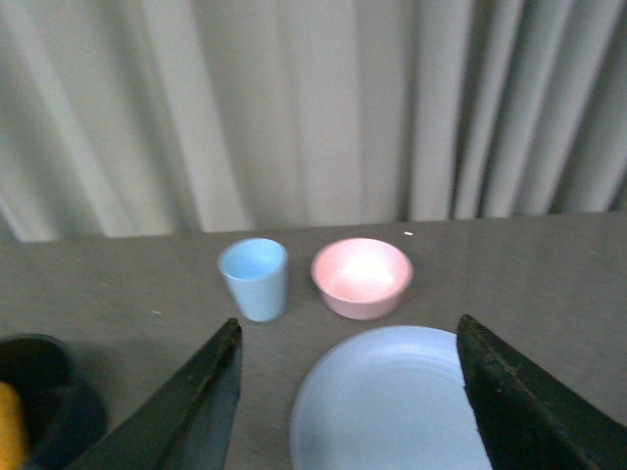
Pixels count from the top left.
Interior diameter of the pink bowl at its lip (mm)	114
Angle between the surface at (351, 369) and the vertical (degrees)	54
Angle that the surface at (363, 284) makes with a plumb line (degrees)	87
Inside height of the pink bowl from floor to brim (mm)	42
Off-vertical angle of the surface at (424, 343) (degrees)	43
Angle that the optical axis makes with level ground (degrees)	35
